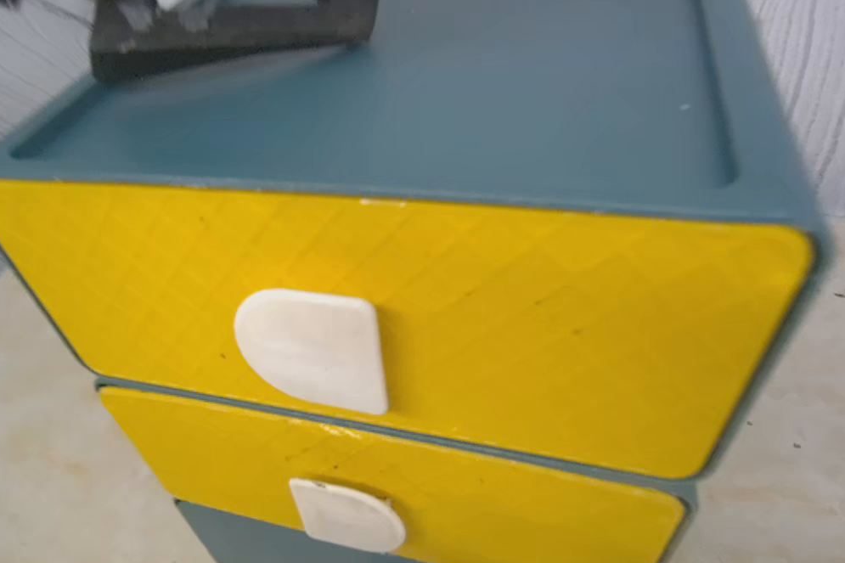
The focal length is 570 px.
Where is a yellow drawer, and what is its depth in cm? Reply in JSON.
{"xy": [573, 334], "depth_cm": 11.6}
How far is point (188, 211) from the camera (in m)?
0.126
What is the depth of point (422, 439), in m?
0.157
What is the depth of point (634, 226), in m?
0.098
